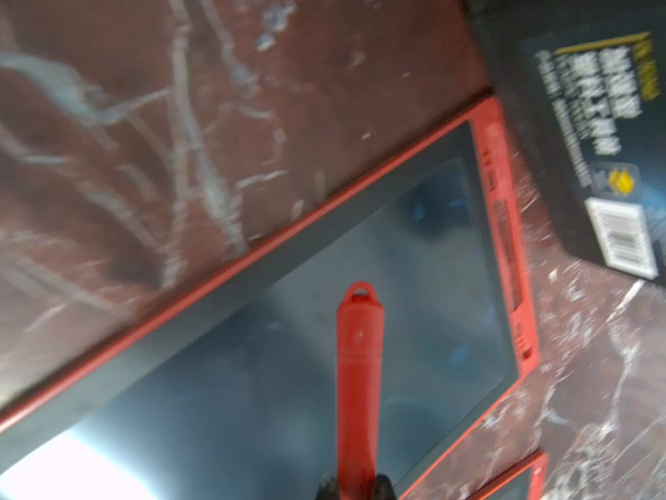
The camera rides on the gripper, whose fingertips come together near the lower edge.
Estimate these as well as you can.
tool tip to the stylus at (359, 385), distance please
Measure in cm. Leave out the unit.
3.3
